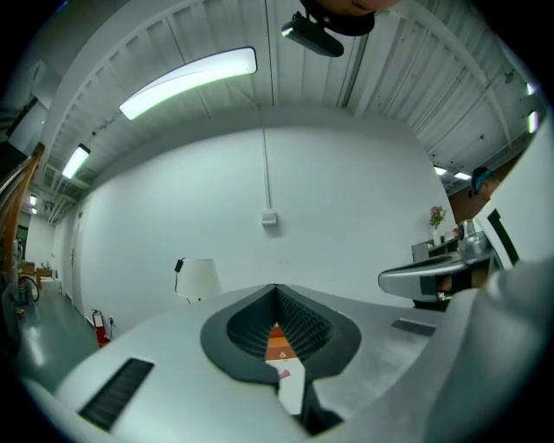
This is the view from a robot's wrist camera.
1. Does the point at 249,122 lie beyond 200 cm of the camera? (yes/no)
No.
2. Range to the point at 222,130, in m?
1.060 m.
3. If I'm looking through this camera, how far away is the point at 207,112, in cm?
110.9 cm.
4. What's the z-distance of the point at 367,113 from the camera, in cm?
109.2 cm.
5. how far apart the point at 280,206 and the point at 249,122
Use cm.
93.7 cm.
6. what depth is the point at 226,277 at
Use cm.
69.9 cm.
